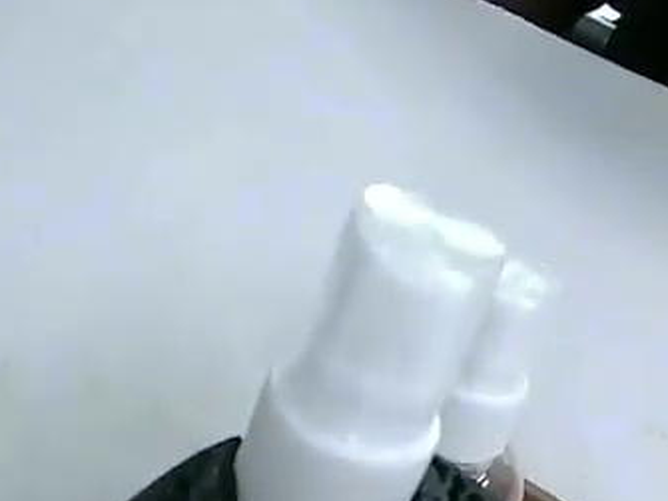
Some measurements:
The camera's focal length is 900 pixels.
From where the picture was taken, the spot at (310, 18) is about 47.9 cm away.
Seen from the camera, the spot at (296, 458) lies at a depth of 11.7 cm.
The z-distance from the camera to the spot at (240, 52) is 45.4 cm.
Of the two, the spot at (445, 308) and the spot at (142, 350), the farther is the spot at (142, 350).
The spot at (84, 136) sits 40.6 cm from the camera.
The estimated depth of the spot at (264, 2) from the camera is 48.3 cm.
